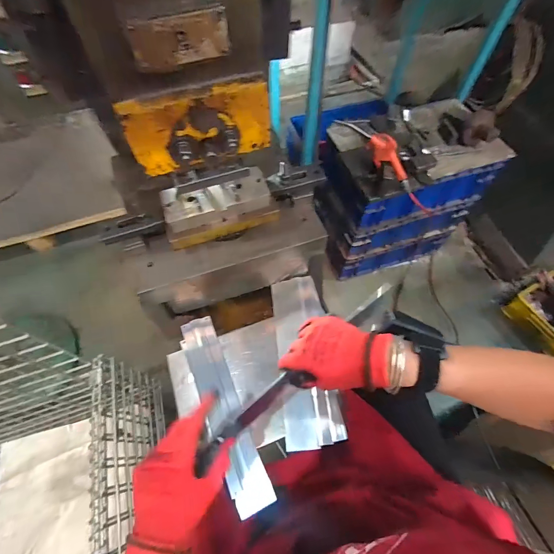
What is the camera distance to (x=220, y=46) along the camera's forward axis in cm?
31.4

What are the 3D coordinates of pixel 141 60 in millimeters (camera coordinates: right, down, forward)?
(-128, -205, 299)

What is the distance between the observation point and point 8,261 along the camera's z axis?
1153 mm

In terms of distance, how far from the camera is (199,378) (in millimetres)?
614

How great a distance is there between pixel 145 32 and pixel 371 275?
1.169 meters

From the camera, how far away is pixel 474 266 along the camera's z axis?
1393 millimetres

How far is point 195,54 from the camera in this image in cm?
31.4

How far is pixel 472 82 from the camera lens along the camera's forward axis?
1018mm

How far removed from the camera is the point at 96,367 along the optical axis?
0.684 metres

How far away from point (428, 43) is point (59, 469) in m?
2.908

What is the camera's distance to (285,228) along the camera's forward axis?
2.045ft

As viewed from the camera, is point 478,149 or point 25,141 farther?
point 25,141

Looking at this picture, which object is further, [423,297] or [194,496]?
[423,297]

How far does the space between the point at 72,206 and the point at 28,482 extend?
0.957m

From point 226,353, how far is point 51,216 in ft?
3.447

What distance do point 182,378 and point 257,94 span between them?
0.513 metres

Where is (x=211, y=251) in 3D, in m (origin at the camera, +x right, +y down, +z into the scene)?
(-0.123, -0.049, 0.596)

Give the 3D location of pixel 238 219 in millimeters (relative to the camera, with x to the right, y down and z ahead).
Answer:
(-71, -108, 587)

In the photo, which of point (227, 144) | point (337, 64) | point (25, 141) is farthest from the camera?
point (337, 64)

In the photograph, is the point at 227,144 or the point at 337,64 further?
the point at 337,64

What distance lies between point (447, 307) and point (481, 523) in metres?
1.035

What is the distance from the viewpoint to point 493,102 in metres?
1.077

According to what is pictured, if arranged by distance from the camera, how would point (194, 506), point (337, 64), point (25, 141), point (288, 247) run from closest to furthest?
point (194, 506) < point (288, 247) < point (25, 141) < point (337, 64)
